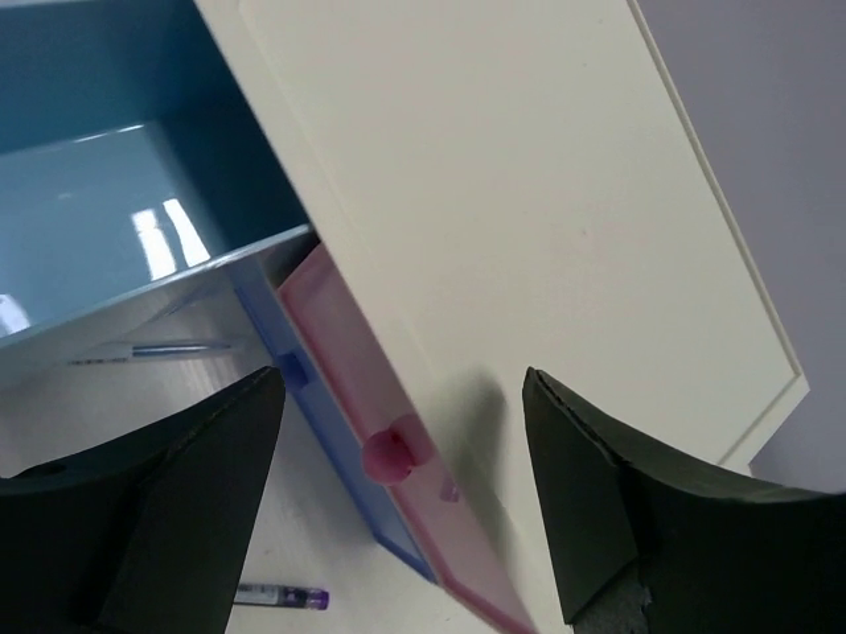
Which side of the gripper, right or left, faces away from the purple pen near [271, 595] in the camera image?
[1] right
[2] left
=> [1] right
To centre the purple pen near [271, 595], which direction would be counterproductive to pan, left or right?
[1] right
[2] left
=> [1] right
